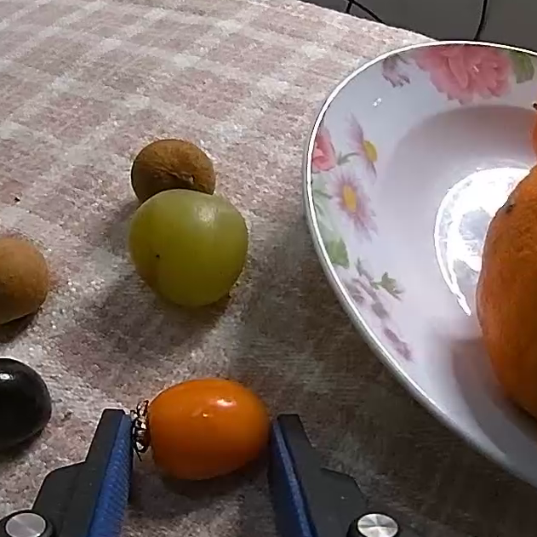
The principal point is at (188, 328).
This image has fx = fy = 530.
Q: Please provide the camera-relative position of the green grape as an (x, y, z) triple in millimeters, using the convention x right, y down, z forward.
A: -1, -15, 138
